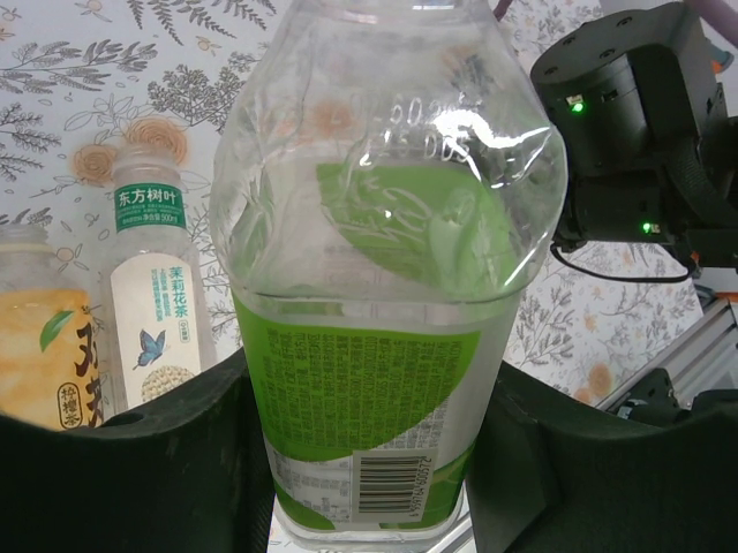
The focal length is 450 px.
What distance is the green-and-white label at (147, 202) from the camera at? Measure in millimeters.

Approximately 274 mm

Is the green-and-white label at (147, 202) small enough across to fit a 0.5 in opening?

No

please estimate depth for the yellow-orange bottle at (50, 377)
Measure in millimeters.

Approximately 229 mm

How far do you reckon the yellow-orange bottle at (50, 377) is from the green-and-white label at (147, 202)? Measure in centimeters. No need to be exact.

Approximately 11 cm

